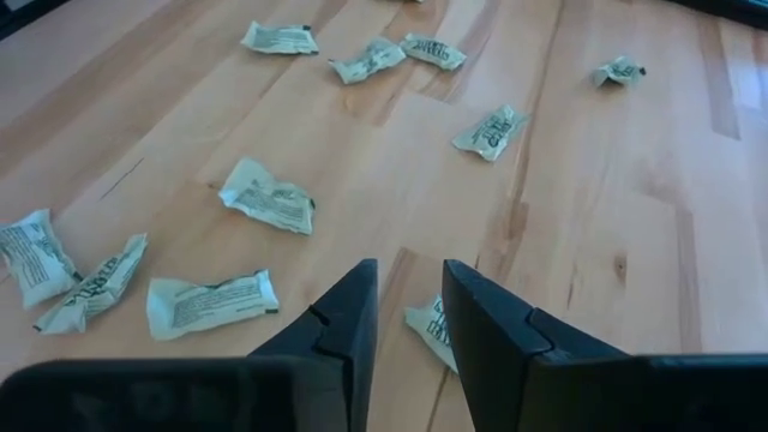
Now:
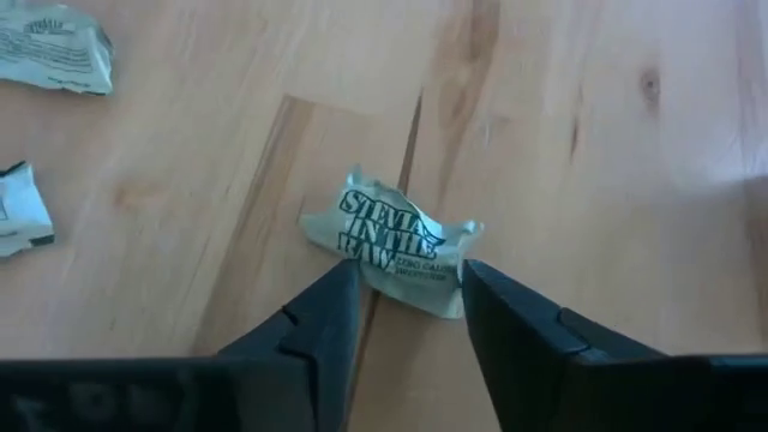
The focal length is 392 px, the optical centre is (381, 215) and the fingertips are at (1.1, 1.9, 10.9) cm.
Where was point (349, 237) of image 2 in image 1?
[436, 324]
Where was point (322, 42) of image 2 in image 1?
[423, 218]
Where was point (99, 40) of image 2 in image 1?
[309, 205]
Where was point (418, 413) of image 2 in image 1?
out of view
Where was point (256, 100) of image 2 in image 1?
[385, 248]
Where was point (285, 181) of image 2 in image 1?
[399, 295]
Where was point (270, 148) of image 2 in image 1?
[392, 275]
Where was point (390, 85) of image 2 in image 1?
[461, 248]
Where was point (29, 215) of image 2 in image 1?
[269, 296]
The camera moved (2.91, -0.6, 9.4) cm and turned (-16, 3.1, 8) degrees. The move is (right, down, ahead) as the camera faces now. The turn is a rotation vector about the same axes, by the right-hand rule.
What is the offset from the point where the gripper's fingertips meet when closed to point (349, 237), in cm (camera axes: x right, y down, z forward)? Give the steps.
In image 1: (436, 324)
Lens distortion: small
With the camera's turn undone = (436, 324) rotated by (16, -3.1, -8) degrees = (419, 205)
Disparity in x = 419 − 349 = 70 px
Pixels from centre = 419 − 381 = 38 px
Depth = (focal length × move right − pixels from centre × move ahead) ÷ disparity = (392 × 2.91 − 38 × 9.4) ÷ 70 = (1140.72 − 357.2) ÷ 70 = 783.52 ÷ 70 = 11.2 cm
Right of the camera = (x − centre x) × depth ÷ focal length = (349 − 381) × 11.2 ÷ 392 = -0.9 cm
Down from the camera = (y − centre y) × depth ÷ focal length = (237 − 215) × 11.2 ÷ 392 = 0.6 cm
From the fingertips = (right, down, depth) − fingertips = (-0.9, 0.6, 11.2) − (1.1, 1.9, 10.9) = (-2.0, -1.3, 0.3) cm
Would the fingertips close on that exact spot? maybe
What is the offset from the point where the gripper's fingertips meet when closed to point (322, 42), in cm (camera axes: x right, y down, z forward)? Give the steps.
In image 1: (423, 218)
Lens distortion: small
With the camera's turn undone = (423, 218) rotated by (16, -3.1, -8) degrees = (395, 102)
Disparity in x = 395 − 322 = 73 px
Pixels from centre = 395 − 381 = 14 px
Depth = (focal length × move right − pixels from centre × move ahead) ÷ disparity = (392 × 2.91 − 14 × 9.4) ÷ 73 = (1140.72 − 131.6) ÷ 73 = 1009.12 ÷ 73 = 13.8 cm
Right of the camera = (x − centre x) × depth ÷ focal length = (322 − 381) × 13.8 ÷ 392 = -2.1 cm
Down from the camera = (y − centre y) × depth ÷ focal length = (42 − 215) × 13.8 ÷ 392 = -6.1 cm
From the fingertips = (right, down, depth) − fingertips = (-2.1, -6.1, 13.8) − (1.1, 1.9, 10.9) = (-3.2, -8.0, 2.9) cm
Would the fingertips close on that exact spot? no
